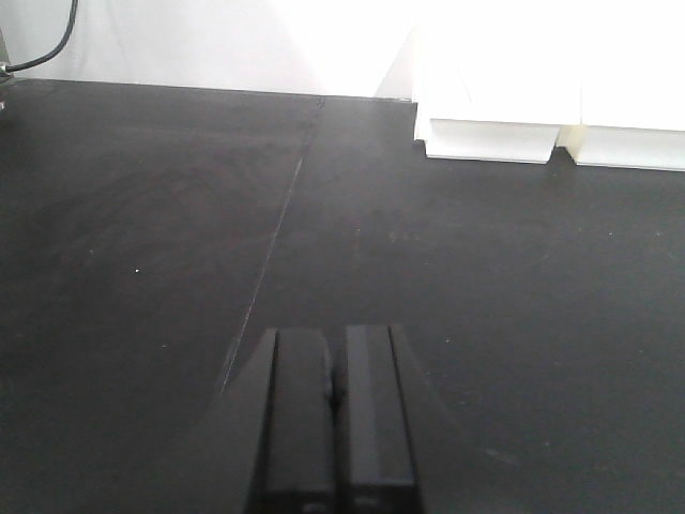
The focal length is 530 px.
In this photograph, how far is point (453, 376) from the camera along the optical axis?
1.036 ft

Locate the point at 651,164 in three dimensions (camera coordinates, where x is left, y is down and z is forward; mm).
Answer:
(-338, -73, 561)

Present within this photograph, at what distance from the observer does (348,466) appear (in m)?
0.074

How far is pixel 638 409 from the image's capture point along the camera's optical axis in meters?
0.302

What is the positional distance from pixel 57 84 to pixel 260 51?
11.71 inches

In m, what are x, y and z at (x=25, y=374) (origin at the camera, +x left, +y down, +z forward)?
(0.177, 0.081, 0.307)

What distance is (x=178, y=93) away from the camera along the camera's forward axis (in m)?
0.747

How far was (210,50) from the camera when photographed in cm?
76.0

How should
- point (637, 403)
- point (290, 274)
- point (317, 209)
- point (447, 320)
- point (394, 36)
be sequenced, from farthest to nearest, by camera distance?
point (394, 36) > point (317, 209) > point (290, 274) > point (447, 320) > point (637, 403)

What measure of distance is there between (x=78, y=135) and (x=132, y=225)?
23.1 cm

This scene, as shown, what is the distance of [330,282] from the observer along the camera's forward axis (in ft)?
1.276

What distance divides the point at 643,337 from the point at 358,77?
0.531 metres

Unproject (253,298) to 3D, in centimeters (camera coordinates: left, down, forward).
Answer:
(5.5, 4.5, 37.0)

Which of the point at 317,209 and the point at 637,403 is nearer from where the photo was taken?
the point at 637,403

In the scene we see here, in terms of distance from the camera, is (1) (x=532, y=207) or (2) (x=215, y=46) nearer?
(1) (x=532, y=207)

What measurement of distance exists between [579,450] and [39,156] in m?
0.555

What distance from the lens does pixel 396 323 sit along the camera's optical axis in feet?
1.158

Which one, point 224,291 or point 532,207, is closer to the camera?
point 224,291

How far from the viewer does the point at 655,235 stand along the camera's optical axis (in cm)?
45.8

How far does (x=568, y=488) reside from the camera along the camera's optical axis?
25.9 centimetres

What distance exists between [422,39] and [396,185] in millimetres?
285

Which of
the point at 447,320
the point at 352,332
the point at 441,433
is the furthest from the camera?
the point at 447,320

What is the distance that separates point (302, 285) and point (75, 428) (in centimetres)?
16.8
